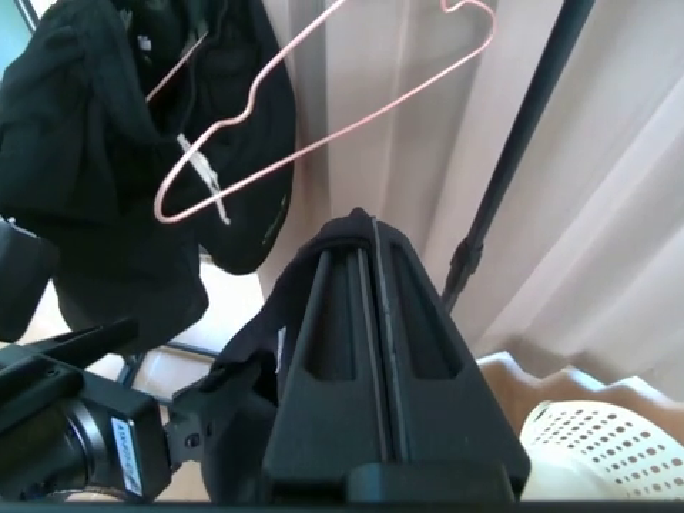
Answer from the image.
> Now find how far the surface at column 203, row 83 is from the surface at column 141, row 378. Answer in a sentence.
The estimated distance from the surface at column 203, row 83 to the surface at column 141, row 378 is 1.029 m.
> What's the distance to the surface at column 629, row 99 from the camera position? Answer in a sentence.
The z-distance from the camera to the surface at column 629, row 99 is 0.631 m.
> distance from camera to the surface at column 141, row 378? Answer in a sentence.
The surface at column 141, row 378 appears at a camera distance of 1.320 m.
> Guess how far the surface at column 513, row 274 is from the lens. Answer in a sentence.
The surface at column 513, row 274 is at a depth of 1.002 m.
> For this image, is the surface at column 47, row 97 less than 0.6 m away from the camera?
yes
> Is the distance from the camera to the surface at column 203, row 83 smaller than the distance from the camera to the surface at column 679, row 198?
yes
